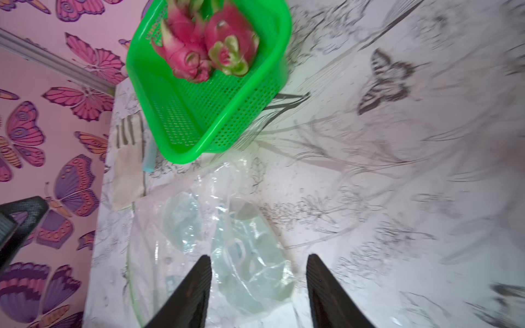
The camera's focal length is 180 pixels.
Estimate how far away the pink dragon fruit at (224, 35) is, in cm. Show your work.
True size ≈ 8.9 cm
Edges: (207, 24), (254, 56)
Size in pixels = sqrt((254 - 207)^2 + (56 - 24)^2) = 57 px
Depth = focal length * true size / size in pixels = 180 * 8.9 / 57 = 28.1 cm
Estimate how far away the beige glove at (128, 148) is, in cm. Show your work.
True size ≈ 24.1 cm
Edges: (127, 206), (129, 115)
Size in pixels = sqrt((129 - 127)^2 + (206 - 115)^2) = 91 px
Depth = focal length * true size / size in pixels = 180 * 24.1 / 91 = 47.7 cm
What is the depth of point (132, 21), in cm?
49.1
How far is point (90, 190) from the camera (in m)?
0.614
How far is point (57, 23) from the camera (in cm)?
48.2
